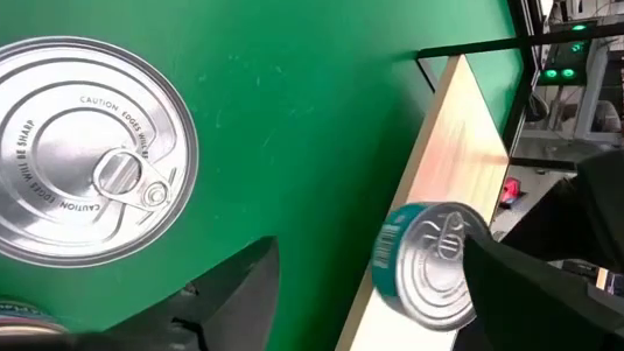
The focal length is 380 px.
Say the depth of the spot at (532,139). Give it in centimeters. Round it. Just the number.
309
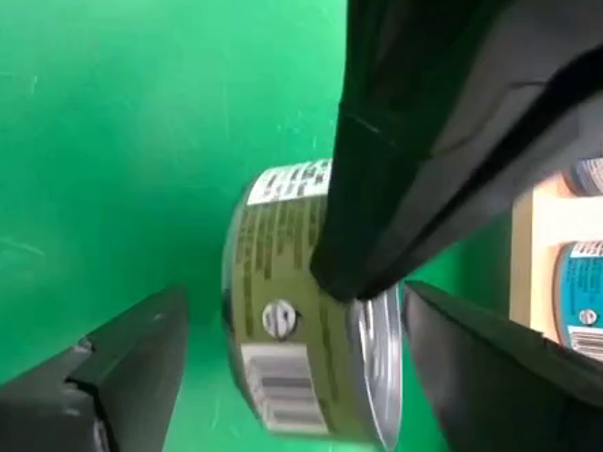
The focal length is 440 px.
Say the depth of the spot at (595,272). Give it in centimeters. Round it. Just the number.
27
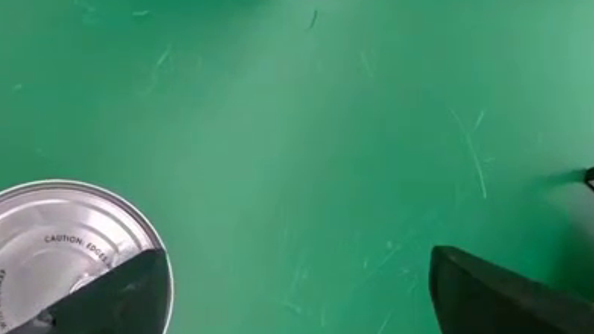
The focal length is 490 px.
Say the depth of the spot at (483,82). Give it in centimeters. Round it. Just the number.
33
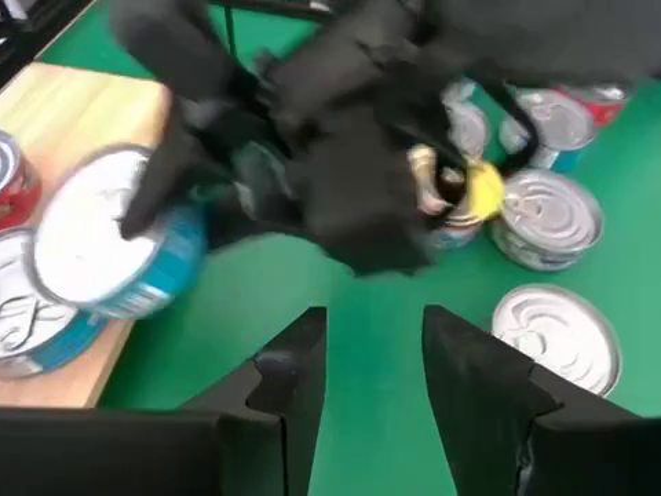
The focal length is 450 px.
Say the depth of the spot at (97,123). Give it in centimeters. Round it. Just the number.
37
